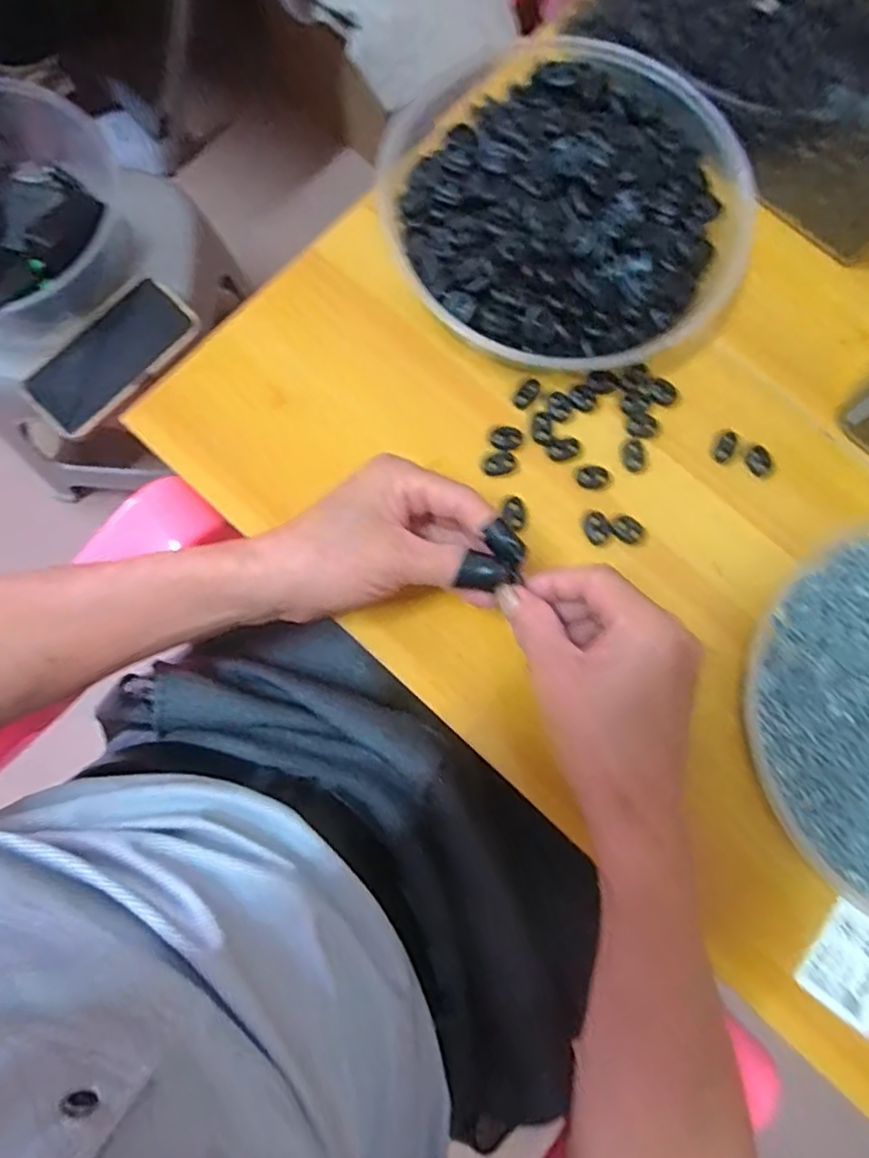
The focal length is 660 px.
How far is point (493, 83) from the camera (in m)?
0.395
